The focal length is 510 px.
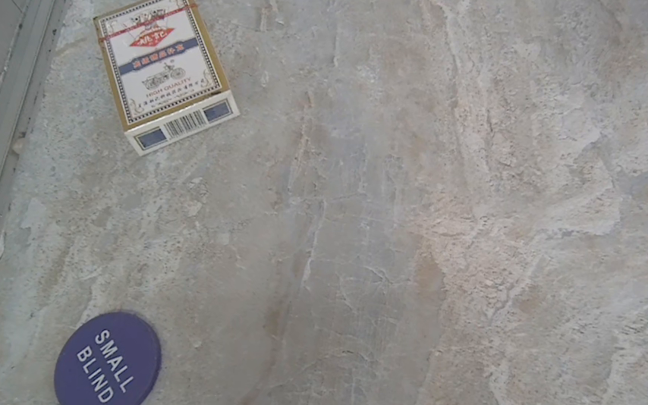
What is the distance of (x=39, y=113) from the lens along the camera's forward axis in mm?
320

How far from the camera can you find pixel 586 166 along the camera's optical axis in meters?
0.244

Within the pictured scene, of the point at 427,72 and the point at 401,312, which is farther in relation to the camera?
the point at 427,72

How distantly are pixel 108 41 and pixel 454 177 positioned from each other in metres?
0.208

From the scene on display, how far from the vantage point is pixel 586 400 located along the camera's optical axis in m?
0.191

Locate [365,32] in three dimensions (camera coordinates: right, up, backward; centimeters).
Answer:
(2.6, 9.2, -31.1)

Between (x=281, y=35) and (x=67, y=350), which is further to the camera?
(x=281, y=35)

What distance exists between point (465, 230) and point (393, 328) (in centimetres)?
5.7

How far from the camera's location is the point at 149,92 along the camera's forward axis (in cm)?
28.8

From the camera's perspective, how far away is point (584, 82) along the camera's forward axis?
10.61 inches

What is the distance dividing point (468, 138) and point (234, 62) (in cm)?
14.4

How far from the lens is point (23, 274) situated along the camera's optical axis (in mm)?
266

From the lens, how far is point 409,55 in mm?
297

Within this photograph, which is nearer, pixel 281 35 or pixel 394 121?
pixel 394 121

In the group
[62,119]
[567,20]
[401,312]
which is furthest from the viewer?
[62,119]

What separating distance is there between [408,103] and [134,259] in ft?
0.525

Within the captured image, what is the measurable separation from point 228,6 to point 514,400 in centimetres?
27.5

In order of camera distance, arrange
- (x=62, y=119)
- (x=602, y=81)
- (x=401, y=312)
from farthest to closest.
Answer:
1. (x=62, y=119)
2. (x=602, y=81)
3. (x=401, y=312)

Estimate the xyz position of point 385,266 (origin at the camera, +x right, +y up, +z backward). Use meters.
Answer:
(0.029, -0.029, -0.235)

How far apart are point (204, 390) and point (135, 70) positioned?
170 millimetres

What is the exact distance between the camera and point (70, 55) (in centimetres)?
33.9

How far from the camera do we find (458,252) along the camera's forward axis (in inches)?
9.17

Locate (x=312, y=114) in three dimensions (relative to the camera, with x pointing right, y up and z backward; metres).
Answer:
(-0.005, 0.043, -0.287)
